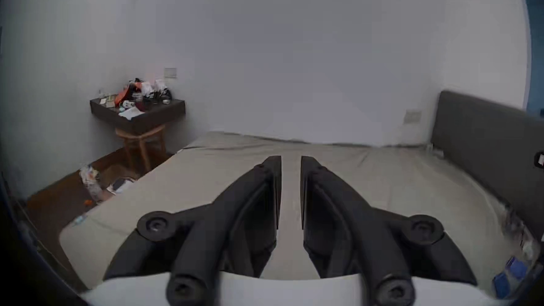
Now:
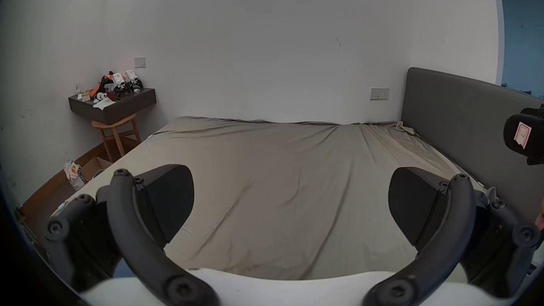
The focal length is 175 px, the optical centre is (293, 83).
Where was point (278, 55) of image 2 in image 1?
[318, 76]
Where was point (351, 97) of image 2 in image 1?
[386, 120]
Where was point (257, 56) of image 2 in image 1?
[297, 76]
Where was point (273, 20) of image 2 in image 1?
[314, 40]
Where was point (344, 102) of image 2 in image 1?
[379, 125]
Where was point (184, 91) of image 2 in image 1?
[217, 106]
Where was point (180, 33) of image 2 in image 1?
[215, 47]
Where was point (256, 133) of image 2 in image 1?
[293, 154]
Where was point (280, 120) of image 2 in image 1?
[316, 140]
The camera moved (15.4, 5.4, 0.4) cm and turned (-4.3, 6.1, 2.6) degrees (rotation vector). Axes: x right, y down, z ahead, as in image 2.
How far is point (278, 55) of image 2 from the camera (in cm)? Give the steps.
Same point in image 1: (318, 76)
Lens distortion: small
With the camera's turn undone = (318, 76) rotated by (4.3, -6.1, -2.6) degrees = (299, 62)
Disparity in x = 299 - 278 = 21 px
Pixels from centre = 299 - 293 = 6 px
Depth = (focal length · move right - pixels from centre · move ahead) / disparity = (175 · 15.4 - 6 · 0.4) / 21 = (2695 - 2.4) / 21 = 2692.6 / 21 = 128.2 cm
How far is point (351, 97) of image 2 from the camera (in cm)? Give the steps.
Same point in image 1: (386, 120)
Lens distortion: too large to triangulate
Depth by eye ≈ 134.8 cm
